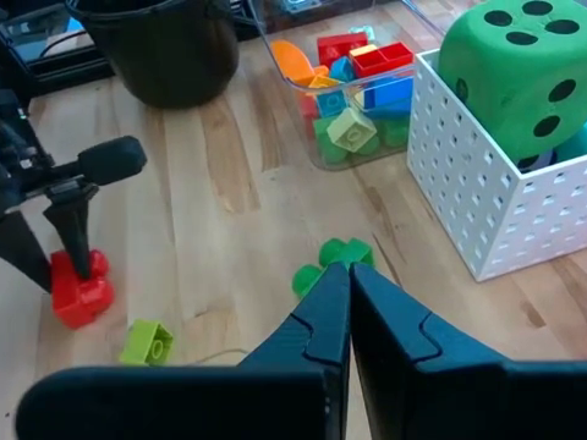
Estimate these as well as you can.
<question>Which object lies further away from the lens, the point at x=467, y=306 or the point at x=148, y=245?</question>
<answer>point at x=148, y=245</answer>
<question>For this image, determine the depth of the point at x=240, y=207. Measure in millimeters.</question>
<answer>399</answer>
<question>Depth estimate for the point at x=20, y=367, please. Measure in millimeters.</question>
<answer>331</answer>
<question>Along the viewing direction, how far away is the point at x=22, y=367 (millimeters)?</question>
<answer>331</answer>
<question>Tell me the distance from the viewpoint to the point at x=7, y=405. Measure in millimeters.</question>
<answer>313</answer>
